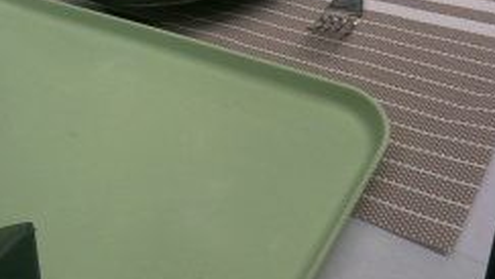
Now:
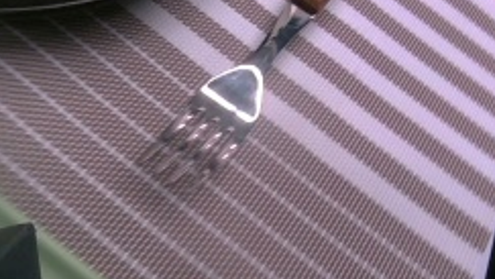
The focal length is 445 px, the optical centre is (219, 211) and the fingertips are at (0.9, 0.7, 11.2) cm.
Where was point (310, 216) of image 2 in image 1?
[410, 43]
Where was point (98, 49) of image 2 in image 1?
[272, 8]
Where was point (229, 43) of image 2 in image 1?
out of view
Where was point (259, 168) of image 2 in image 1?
[372, 30]
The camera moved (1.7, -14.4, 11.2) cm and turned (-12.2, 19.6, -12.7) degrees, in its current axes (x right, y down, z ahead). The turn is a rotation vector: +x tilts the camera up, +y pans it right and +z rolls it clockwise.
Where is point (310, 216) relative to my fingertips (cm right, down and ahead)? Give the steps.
Same point in image 1: (410, 43)
Lens distortion: small
Without the rotation = (410, 43) rotated by (12.2, -19.6, 12.7) degrees = (299, -21)
Shift in y = -21 − 216 = -237 px
Pixels from centre = -21 − 211 = -232 px
Depth = (focal length × move down − pixels from centre × move ahead) ÷ shift = (445 × (-14.4) − (-232) × 11.2) ÷ (-237) = (-6408 − (-2598.4)) ÷ (-237) = -3809.6 ÷ (-237) = 16.1 cm
Right of the camera = (x − centre x) × depth ÷ focal length = (310 − 219) × 16.1 ÷ 445 = 3.3 cm
Down from the camera = (y − centre y) × depth ÷ focal length = (216 − 211) × 16.1 ÷ 445 = 0.2 cm
Offset = (right, down, depth) − fingertips = (3.3, 0.2, 16.1) − (0.9, 0.7, 11.2) = (2.4, -0.5, 4.9) cm
Would closing now pinch that exact spot? no
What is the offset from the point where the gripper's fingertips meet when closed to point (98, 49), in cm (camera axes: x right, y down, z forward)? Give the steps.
Same point in image 1: (272, 8)
Lens distortion: small
Without the rotation = (272, 8) rotated by (12.2, -19.6, 12.7) degrees = (177, -119)
Shift in y = -119 − 49 = -168 px
Pixels from centre = -119 − 211 = -330 px
Depth = (focal length × move down − pixels from centre × move ahead) ÷ shift = (445 × (-14.4) − (-330) × 11.2) ÷ (-168) = (-6408 − (-3696)) ÷ (-168) = -2712 ÷ (-168) = 16.1 cm
Right of the camera = (x − centre x) × depth ÷ focal length = (98 − 219) × 16.1 ÷ 445 = -4.4 cm
Down from the camera = (y − centre y) × depth ÷ focal length = (49 − 211) × 16.1 ÷ 445 = -5.9 cm
Offset = (right, down, depth) − fingertips = (-4.4, -5.9, 16.1) − (0.9, 0.7, 11.2) = (-5.3, -6.6, 4.9) cm
Would closing now pinch that exact spot? no
